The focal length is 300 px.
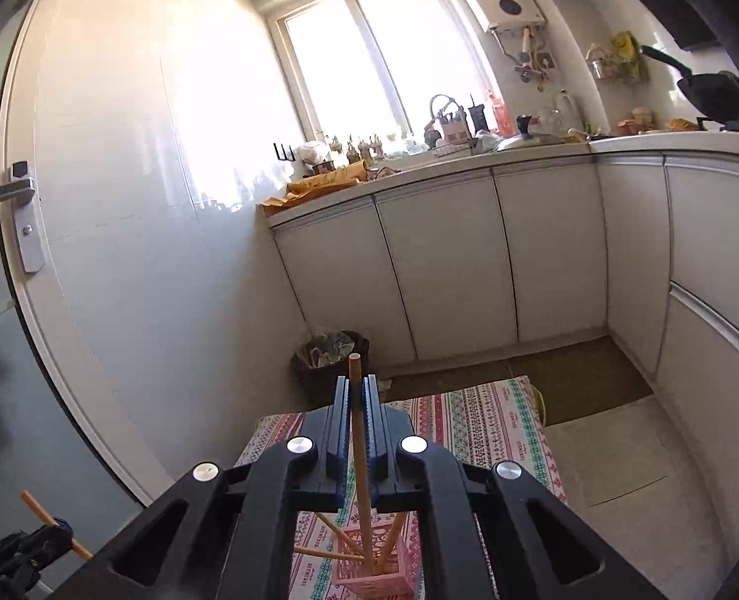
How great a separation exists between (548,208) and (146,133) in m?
1.203

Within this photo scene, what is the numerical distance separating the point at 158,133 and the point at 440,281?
995 mm

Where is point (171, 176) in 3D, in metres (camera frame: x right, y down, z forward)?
(-0.515, -0.334, 0.627)

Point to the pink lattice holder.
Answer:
(377, 571)

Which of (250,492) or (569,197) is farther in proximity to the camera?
(569,197)

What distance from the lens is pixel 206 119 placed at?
76.4 centimetres

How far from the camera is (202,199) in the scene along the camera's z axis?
740 mm

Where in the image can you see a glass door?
[23, 282]

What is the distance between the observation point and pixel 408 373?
46.90 inches

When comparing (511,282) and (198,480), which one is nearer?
(198,480)

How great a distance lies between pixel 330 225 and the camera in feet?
3.337

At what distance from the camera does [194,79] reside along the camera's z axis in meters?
0.699

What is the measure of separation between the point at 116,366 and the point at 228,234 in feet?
1.742

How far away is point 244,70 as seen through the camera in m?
0.998

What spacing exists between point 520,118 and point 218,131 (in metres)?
1.062

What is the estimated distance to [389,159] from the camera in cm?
141.8

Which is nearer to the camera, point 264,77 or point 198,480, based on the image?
point 198,480

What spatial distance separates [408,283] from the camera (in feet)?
3.415

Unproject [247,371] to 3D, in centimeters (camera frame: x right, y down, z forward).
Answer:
(-34.9, 20.3, 80.5)
